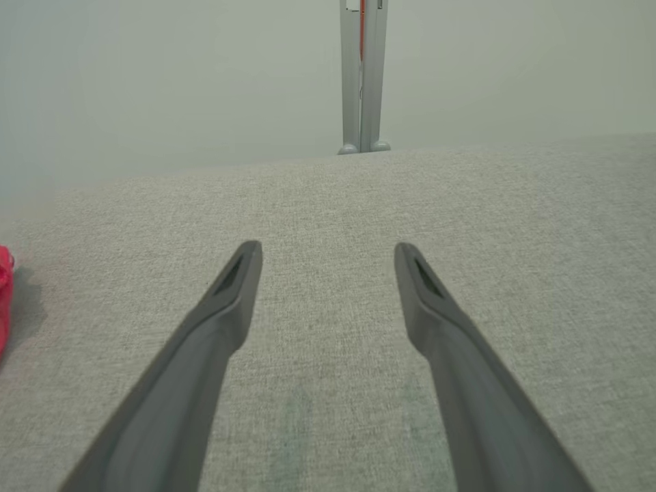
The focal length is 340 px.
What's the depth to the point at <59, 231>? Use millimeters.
246 mm.
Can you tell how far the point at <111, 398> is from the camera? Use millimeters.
143 mm.
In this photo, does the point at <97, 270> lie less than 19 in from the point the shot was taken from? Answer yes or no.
Yes.
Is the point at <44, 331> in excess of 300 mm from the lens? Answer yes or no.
No.
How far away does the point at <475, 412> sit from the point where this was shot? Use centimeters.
6.2 cm.
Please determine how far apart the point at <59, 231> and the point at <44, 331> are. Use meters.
0.108 m.
